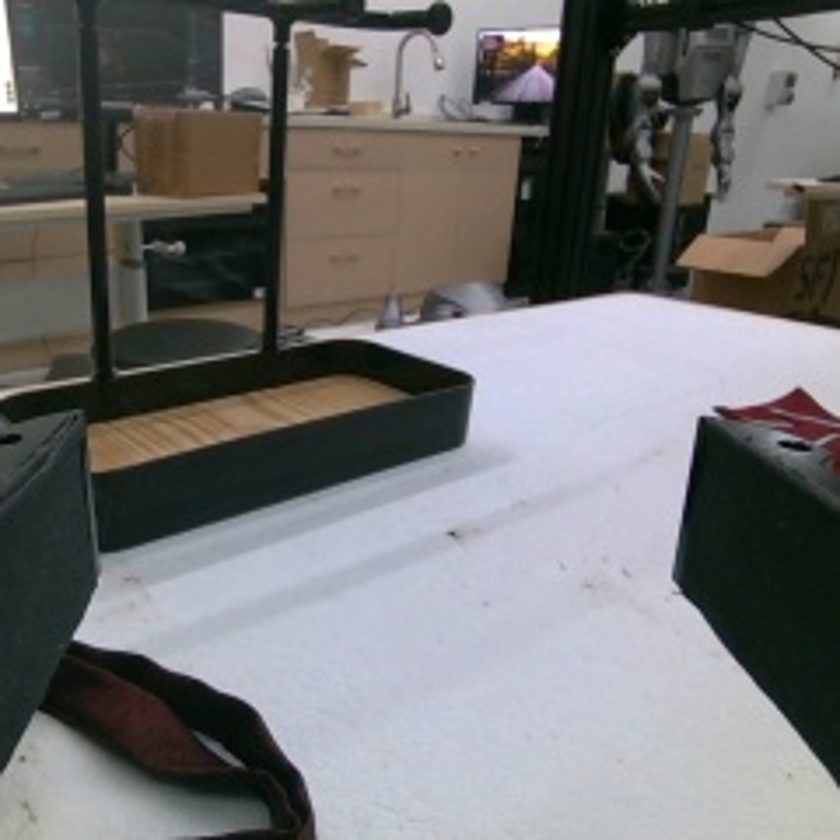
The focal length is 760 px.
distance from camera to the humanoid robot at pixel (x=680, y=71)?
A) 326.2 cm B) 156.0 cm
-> A
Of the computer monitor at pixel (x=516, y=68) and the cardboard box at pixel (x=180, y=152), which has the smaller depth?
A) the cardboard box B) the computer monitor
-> A
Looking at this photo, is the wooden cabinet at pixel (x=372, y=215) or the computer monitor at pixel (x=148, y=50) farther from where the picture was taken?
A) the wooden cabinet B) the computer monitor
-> A
